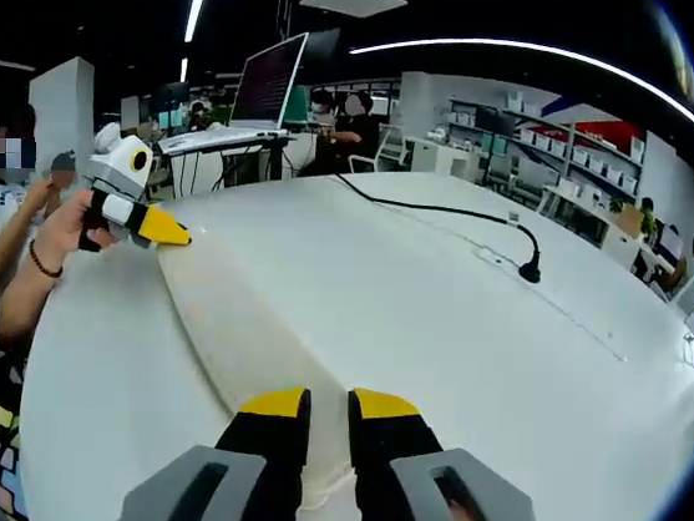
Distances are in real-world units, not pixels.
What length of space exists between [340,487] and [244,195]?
0.496 meters

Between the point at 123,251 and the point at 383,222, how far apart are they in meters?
0.396

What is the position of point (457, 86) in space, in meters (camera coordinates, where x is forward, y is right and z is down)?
(4.034, 2.230, -3.428)

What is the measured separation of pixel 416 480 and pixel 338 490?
0.087m

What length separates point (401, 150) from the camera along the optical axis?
3387mm

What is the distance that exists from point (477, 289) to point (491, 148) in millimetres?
3549

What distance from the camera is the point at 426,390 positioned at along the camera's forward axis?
0.163 meters

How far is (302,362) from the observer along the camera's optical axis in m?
0.141

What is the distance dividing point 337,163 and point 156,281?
2.013m

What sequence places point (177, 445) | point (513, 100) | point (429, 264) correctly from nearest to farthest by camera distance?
point (177, 445) → point (429, 264) → point (513, 100)

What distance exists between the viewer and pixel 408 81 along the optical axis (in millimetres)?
4450

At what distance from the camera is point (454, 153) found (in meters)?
3.086

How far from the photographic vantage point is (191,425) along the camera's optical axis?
0.115 meters

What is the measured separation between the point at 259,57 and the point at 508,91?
4.970 m

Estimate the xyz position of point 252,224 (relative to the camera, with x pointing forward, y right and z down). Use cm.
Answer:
(36.1, -13.6, -5.2)

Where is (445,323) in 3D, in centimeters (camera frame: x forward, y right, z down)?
(22.6, 9.1, 5.7)

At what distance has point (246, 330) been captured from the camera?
157 millimetres

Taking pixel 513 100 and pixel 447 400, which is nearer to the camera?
pixel 447 400

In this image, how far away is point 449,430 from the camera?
0.135m

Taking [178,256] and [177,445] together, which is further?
[178,256]

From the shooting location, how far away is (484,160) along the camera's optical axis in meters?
3.555

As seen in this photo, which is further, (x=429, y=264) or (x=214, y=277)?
(x=429, y=264)

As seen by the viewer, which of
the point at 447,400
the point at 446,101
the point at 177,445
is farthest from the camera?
the point at 446,101
